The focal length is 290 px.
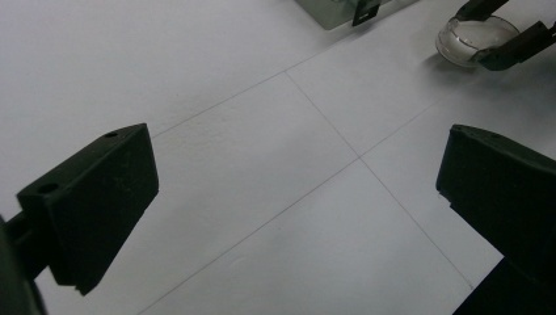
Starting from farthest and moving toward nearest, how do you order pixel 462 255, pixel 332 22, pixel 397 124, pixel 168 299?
pixel 332 22
pixel 397 124
pixel 462 255
pixel 168 299

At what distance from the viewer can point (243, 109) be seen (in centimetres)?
21.3

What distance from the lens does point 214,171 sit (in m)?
0.19

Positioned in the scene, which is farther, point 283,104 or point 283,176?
point 283,104

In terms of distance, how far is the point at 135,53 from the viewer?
0.738 ft

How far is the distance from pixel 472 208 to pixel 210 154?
15.4 cm

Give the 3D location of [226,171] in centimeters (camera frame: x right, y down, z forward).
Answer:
(-3.5, 0.9, 19.1)

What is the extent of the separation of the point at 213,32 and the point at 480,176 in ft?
0.75

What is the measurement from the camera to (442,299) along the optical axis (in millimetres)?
171

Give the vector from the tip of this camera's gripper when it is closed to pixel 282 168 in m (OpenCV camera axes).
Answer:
(-0.002, 0.012, 0.088)

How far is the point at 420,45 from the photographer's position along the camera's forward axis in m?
0.26

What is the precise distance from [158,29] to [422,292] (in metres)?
0.28

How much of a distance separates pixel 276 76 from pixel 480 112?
0.563 feet

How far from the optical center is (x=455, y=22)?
0.23 metres

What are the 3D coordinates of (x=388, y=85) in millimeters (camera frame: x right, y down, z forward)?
(92, -60, 236)

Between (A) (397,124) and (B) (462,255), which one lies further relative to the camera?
(A) (397,124)

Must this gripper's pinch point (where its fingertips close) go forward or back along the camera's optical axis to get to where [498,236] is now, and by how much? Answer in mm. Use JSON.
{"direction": "back", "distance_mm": 35}

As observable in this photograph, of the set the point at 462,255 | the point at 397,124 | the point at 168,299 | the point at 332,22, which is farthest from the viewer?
the point at 332,22

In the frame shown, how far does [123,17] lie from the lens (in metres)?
0.24

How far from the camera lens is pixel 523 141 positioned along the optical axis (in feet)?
0.74

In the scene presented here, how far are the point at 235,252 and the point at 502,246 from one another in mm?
133

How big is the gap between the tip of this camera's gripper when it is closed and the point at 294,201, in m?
0.09

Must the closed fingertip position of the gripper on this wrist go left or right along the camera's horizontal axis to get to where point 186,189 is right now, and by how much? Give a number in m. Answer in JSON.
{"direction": "left", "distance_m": 0.064}

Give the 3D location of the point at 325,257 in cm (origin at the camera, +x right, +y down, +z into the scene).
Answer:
(2.9, 6.1, 17.4)

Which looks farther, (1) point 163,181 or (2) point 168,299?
(1) point 163,181

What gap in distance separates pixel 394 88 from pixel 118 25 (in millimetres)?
235

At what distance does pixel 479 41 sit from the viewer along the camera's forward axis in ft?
0.71
